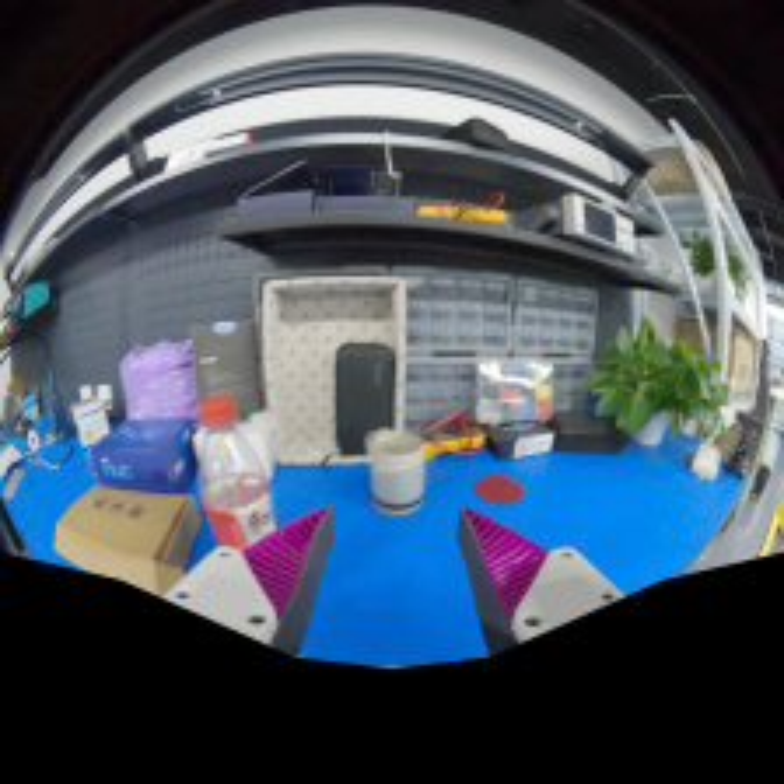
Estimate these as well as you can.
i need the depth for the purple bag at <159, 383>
I'd estimate 0.502 m.

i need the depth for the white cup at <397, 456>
I'd estimate 0.411 m.

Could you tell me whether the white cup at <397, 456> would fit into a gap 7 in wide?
Yes

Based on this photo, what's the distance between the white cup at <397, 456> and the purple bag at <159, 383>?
I'd say 0.518 m.

